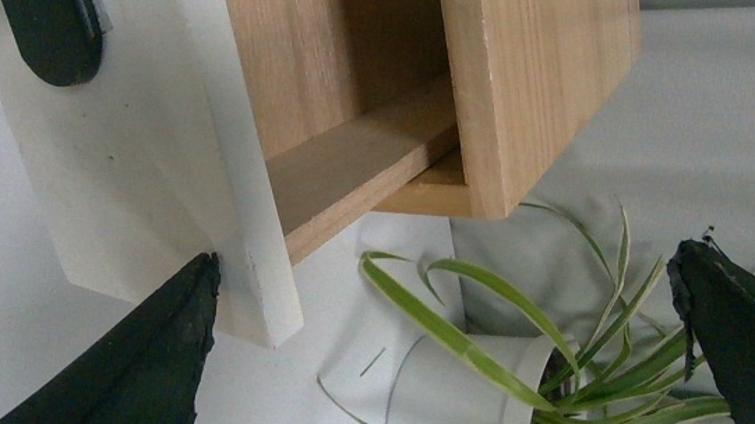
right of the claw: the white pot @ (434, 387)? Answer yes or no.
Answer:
Yes
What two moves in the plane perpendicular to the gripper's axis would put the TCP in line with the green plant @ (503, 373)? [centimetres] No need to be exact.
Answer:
It's 8 cm right and 27 cm down in the gripper's frame.
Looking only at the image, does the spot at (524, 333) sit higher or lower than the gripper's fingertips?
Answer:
The spot at (524, 333) is lower in the image.
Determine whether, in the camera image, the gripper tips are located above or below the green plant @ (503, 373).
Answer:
In the camera image, the gripper tips are above the green plant @ (503, 373).
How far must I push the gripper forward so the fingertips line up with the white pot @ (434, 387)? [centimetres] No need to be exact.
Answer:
Looks like 22 cm.
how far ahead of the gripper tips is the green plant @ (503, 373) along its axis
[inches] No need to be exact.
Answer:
7 in or so.
